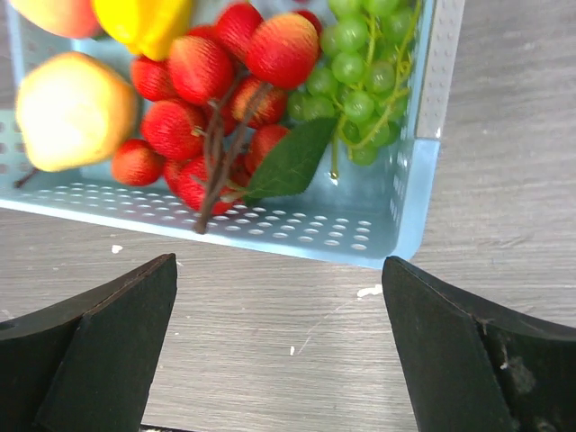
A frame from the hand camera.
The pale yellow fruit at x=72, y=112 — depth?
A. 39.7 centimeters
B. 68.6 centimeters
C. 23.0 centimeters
C
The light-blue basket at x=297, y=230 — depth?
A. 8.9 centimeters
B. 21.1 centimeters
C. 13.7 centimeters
B
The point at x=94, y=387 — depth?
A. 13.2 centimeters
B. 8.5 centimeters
B
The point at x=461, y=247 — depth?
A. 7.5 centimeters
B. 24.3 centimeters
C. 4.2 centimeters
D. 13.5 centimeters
B
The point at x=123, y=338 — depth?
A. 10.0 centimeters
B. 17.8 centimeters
A
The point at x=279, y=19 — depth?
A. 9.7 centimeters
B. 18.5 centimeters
B
